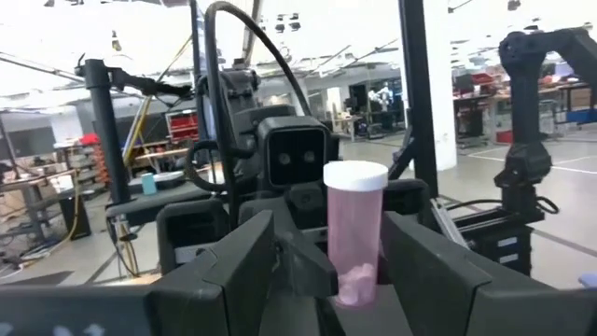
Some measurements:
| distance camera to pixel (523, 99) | 0.62 metres. |
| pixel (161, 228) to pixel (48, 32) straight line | 4.77 metres. |
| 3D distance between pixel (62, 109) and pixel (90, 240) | 1.92 metres. |
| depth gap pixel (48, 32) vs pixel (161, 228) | 3.37 metres. |
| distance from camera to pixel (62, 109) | 4.07 metres. |
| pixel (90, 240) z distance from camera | 3.47 metres. |
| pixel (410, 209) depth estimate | 0.22 metres. |
